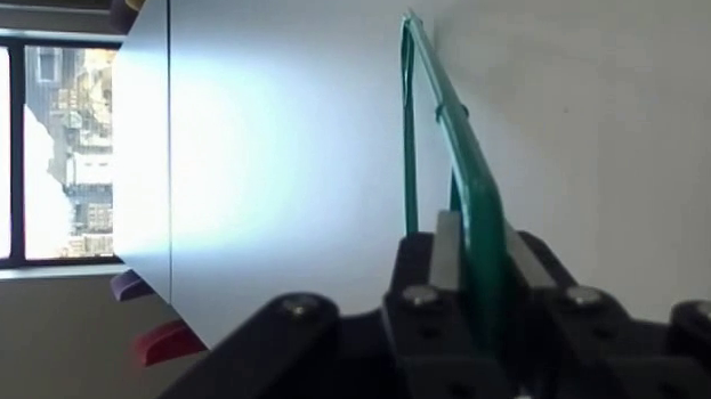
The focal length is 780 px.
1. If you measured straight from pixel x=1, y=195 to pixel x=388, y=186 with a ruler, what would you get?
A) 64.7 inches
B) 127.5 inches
B) 127.5 inches
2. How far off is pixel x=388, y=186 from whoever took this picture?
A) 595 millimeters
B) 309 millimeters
A) 595 millimeters
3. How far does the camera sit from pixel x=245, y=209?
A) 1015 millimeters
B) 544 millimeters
A) 1015 millimeters
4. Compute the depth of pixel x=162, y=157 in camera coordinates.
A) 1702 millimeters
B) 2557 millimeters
A) 1702 millimeters
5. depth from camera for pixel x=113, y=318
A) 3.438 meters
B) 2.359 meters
A) 3.438 meters
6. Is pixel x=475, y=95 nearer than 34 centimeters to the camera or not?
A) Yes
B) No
B) No
